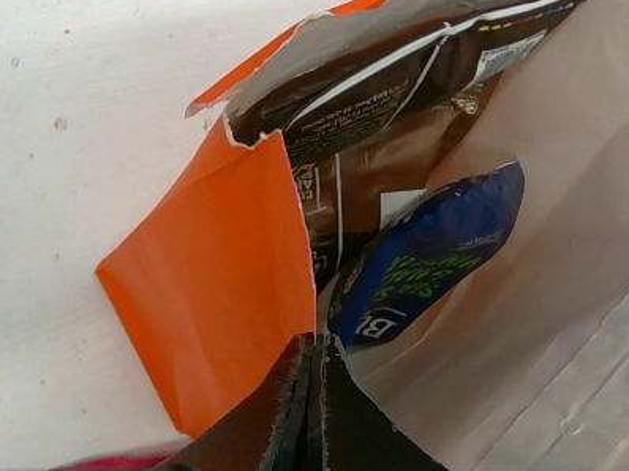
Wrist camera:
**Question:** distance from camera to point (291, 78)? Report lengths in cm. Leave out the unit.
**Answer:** 19.1

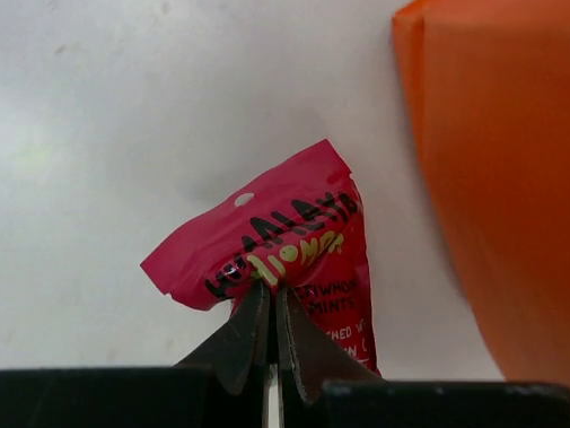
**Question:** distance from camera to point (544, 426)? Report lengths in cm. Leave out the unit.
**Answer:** 3.1

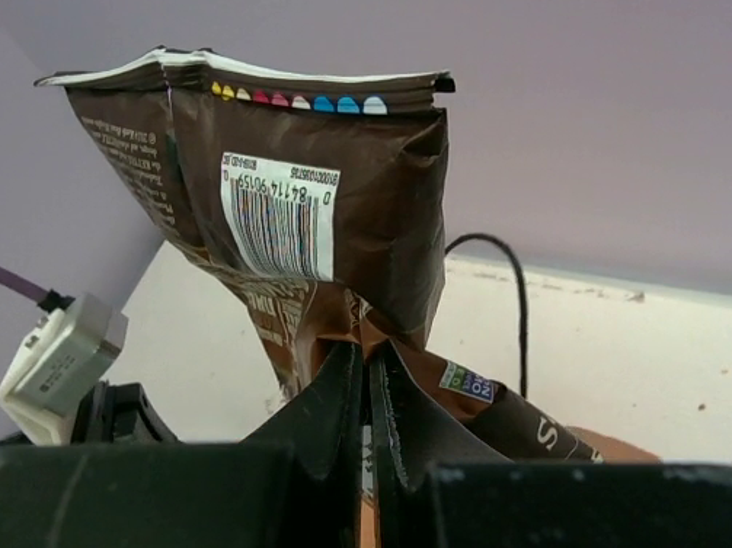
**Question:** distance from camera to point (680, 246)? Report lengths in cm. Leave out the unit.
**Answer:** 53.6

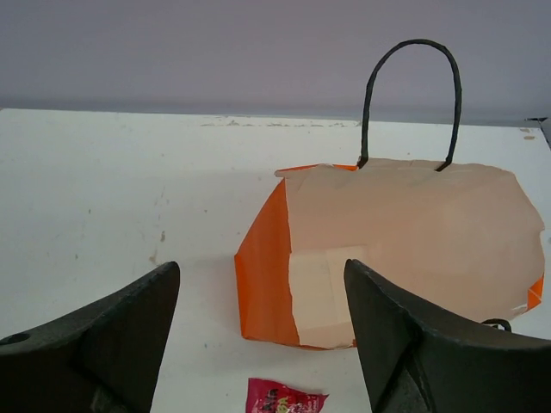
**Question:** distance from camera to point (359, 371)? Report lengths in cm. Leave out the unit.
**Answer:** 45.5

